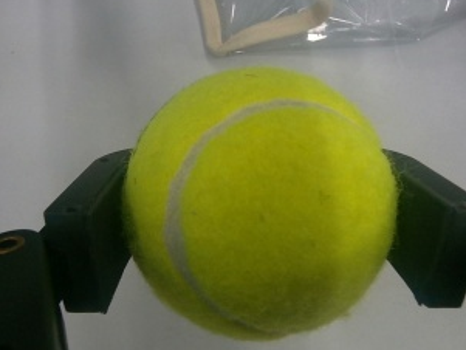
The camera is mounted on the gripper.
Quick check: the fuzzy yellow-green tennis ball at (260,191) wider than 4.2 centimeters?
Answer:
Yes.
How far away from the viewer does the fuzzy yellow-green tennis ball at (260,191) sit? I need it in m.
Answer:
0.067 meters.
